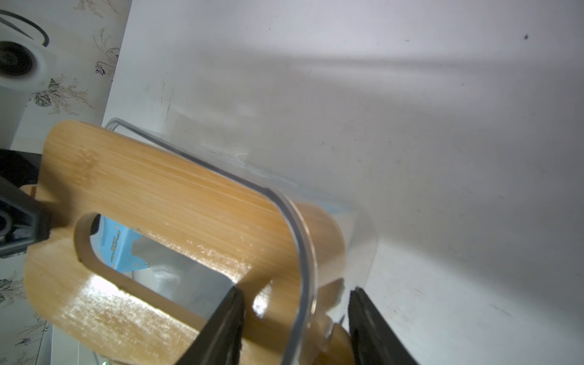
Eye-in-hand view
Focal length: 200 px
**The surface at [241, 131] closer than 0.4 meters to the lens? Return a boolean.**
true

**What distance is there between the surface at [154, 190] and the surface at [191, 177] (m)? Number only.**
0.022

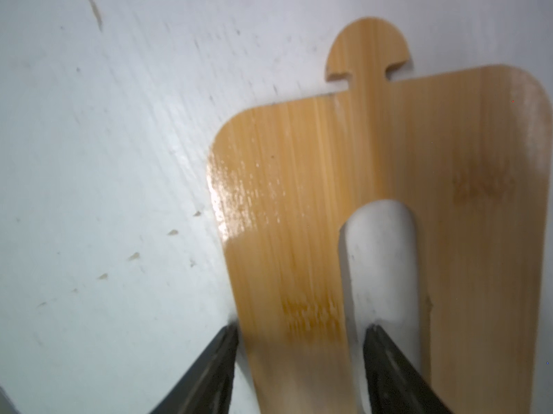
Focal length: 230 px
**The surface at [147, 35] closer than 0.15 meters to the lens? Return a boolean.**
true

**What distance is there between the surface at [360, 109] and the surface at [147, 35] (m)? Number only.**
0.071

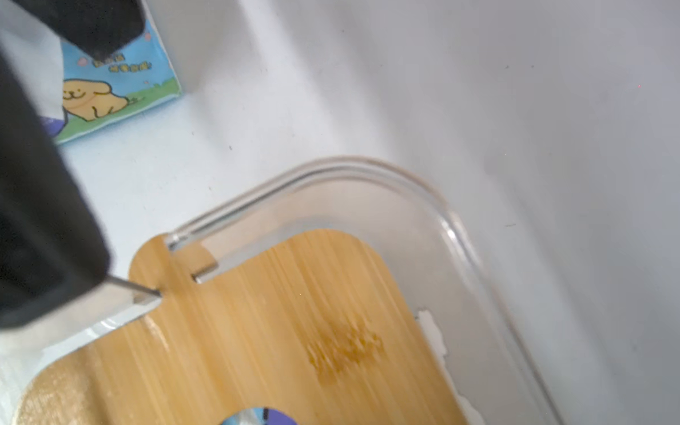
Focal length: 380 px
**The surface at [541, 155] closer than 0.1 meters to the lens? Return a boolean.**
false

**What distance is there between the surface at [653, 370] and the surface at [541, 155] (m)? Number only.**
0.111

